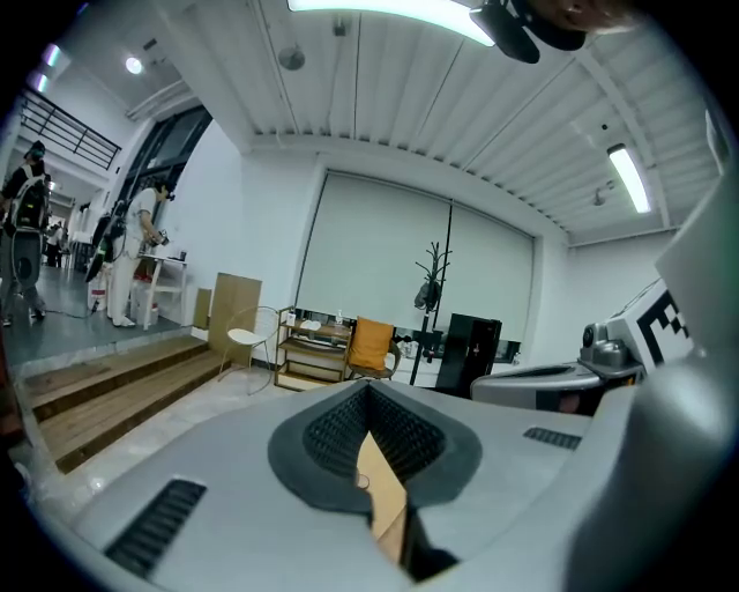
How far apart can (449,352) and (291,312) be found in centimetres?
171.5

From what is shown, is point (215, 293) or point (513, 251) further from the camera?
point (513, 251)

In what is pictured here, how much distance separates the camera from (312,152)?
178.1 centimetres

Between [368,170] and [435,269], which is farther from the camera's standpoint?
[368,170]

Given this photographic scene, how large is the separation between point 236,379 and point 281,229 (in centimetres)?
163.9

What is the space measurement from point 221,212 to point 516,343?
4.710m

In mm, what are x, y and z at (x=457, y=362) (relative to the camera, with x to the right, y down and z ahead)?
(955, 709, 1635)

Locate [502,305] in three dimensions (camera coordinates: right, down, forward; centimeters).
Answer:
(202.3, 16.3, 220.1)

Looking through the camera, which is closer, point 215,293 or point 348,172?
point 215,293

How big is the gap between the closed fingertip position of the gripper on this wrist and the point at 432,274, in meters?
1.740

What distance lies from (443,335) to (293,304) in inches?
74.25

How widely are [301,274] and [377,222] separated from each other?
1103 millimetres

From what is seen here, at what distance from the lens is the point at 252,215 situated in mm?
1719

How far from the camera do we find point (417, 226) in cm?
208.6

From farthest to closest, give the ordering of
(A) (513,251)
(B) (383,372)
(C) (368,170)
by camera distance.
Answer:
(A) (513,251) > (C) (368,170) > (B) (383,372)

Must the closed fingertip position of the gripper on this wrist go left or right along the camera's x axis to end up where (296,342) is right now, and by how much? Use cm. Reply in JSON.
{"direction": "left", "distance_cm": 73.4}

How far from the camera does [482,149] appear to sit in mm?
1428

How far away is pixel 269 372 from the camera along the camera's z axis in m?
1.697

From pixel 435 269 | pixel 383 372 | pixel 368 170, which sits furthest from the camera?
pixel 368 170

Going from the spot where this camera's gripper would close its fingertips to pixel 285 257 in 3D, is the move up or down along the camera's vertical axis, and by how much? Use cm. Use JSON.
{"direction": "up", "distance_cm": 46.1}

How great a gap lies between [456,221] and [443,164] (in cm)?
76.9

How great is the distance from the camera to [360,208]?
202.7cm

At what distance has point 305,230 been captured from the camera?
6.067 feet

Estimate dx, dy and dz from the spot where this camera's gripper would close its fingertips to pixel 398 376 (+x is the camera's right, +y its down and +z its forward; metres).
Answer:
(0.366, 0.890, 1.778)

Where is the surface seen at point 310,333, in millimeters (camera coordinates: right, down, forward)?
(-685, 471, 2031)

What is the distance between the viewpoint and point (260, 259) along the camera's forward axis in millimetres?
1741

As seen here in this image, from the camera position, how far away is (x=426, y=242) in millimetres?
2097
